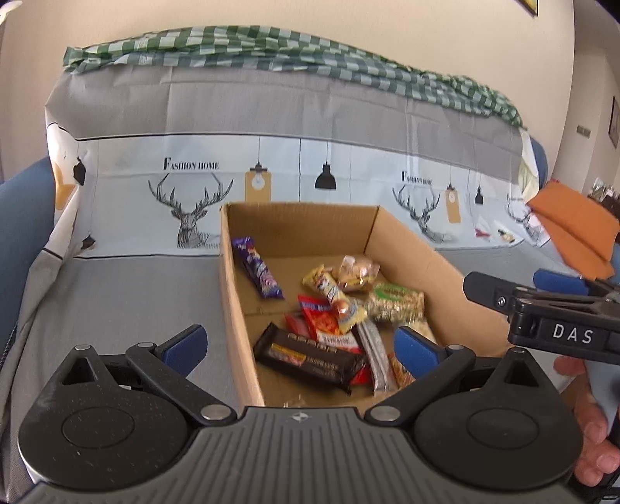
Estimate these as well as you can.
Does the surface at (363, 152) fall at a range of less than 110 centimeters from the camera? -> yes
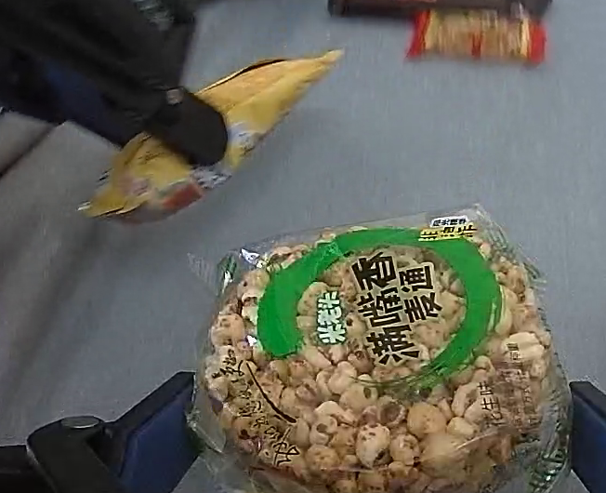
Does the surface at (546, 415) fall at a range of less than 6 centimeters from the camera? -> no
